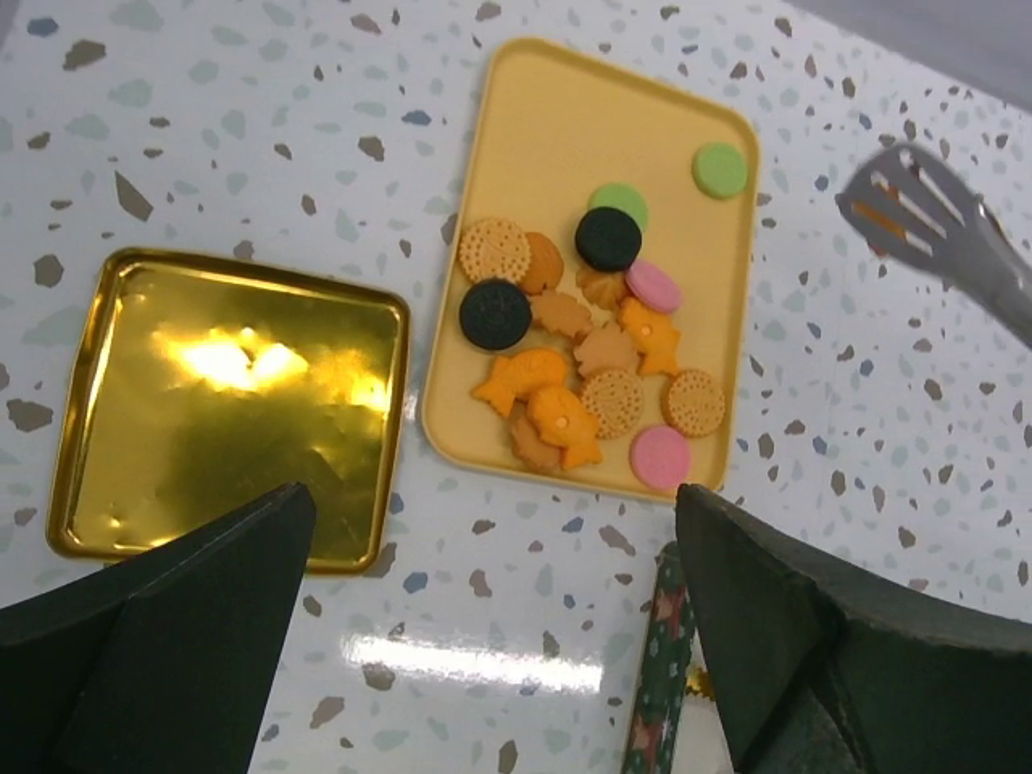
70mm of clearance, enough for the black cookie at (495,307)?
yes

Camera distance of the orange fish-shaped cookie at (536,370)?
405mm

distance from the orange fish-shaped cookie at (536,370) to the yellow tray at (231,379)?
184mm

